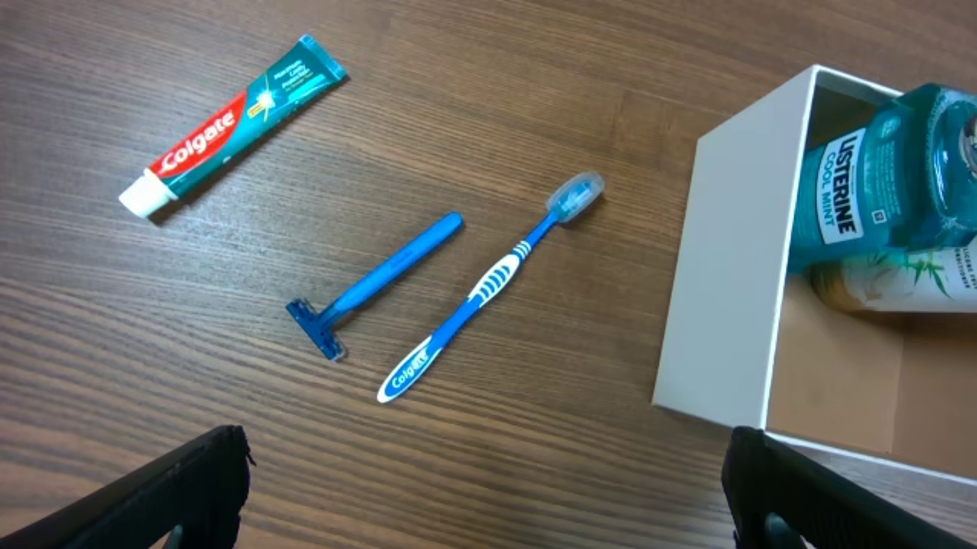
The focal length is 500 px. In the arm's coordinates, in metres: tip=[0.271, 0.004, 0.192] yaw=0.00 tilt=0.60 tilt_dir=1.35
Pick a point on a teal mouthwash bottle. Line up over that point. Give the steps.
Teal mouthwash bottle: pixel (887, 192)
Where the gripper would land: (434, 376)
Error right in the picture: about 0.184 m
Error up in the picture: about 0.085 m
Picture right, in the arm's axes = (cos(yaw), sin(yaw)) = (cos(0.00), sin(0.00)) = (1.000, 0.000)
Picture up, in the arm's axes = (-sin(yaw), cos(yaw)) = (0.000, 1.000)
Move = error right * picture right + error up * picture up = 0.184 * (1.000, 0.000) + 0.085 * (0.000, 1.000) = (0.184, 0.085) m
Target = tip + move = (0.271, 0.004) + (0.184, 0.085) = (0.455, 0.089) m
Length of the move = sqrt(0.184^2 + 0.085^2) = 0.203 m
Lined up before moving (within 0.02 m)? 0.203 >= 0.02, so no
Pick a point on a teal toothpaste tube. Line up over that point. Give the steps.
Teal toothpaste tube: pixel (307, 70)
Where the gripper would land: (434, 376)
Error right in the picture: about -0.081 m
Error up in the picture: about 0.181 m
Picture right, in the arm's axes = (cos(yaw), sin(yaw)) = (cos(0.00), sin(0.00)) = (1.000, 0.000)
Picture up, in the arm's axes = (-sin(yaw), cos(yaw)) = (0.000, 1.000)
Move = error right * picture right + error up * picture up = -0.081 * (1.000, 0.000) + 0.181 * (0.000, 1.000) = (-0.081, 0.181) m
Target = tip + move = (0.271, 0.004) + (-0.081, 0.181) = (0.190, 0.185) m
Length of the move = sqrt((-0.081)^2 + 0.181^2) = 0.198 m
Lined up before moving (within 0.02 m)? 0.198 >= 0.02, so no
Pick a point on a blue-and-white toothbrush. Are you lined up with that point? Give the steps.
Blue-and-white toothbrush: pixel (582, 189)
Where the gripper would land: (434, 376)
Error right in the picture: about 0.086 m
Error up in the picture: about 0.114 m
Picture right, in the arm's axes = (cos(yaw), sin(yaw)) = (cos(0.00), sin(0.00)) = (1.000, 0.000)
Picture up, in the arm's axes = (-sin(yaw), cos(yaw)) = (0.000, 1.000)
Move = error right * picture right + error up * picture up = 0.086 * (1.000, 0.000) + 0.114 * (0.000, 1.000) = (0.086, 0.114) m
Target = tip + move = (0.271, 0.004) + (0.086, 0.114) = (0.357, 0.118) m
Length of the move = sqrt(0.086^2 + 0.114^2) = 0.143 m
Lined up (within 0.02 m)? 0.143 >= 0.02, so no
